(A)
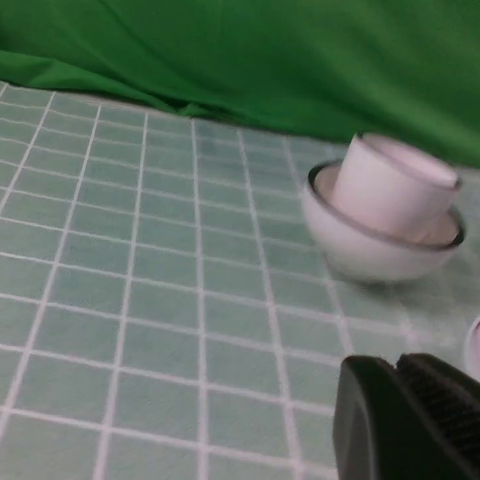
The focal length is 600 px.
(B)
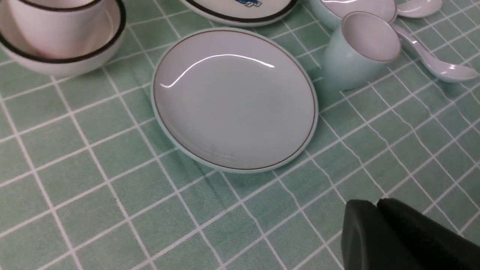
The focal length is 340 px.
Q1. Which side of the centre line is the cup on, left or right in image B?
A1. right

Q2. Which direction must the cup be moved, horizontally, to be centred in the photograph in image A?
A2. left

